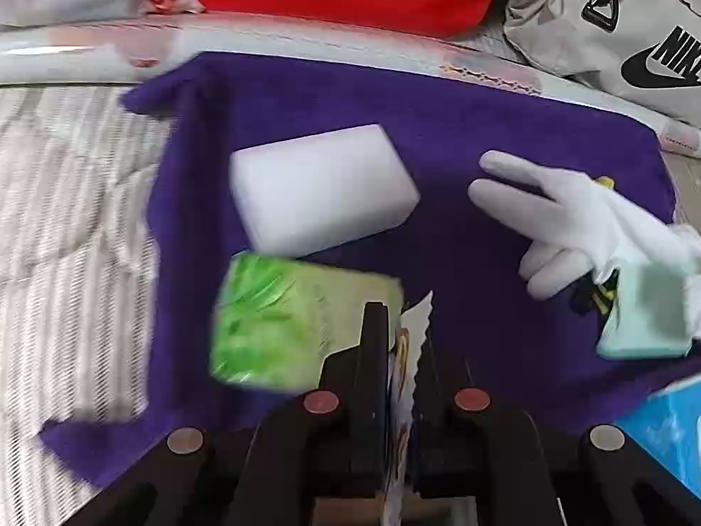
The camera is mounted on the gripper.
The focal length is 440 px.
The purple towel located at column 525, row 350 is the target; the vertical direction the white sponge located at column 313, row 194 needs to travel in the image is down.
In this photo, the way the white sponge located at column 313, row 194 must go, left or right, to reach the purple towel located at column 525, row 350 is right.
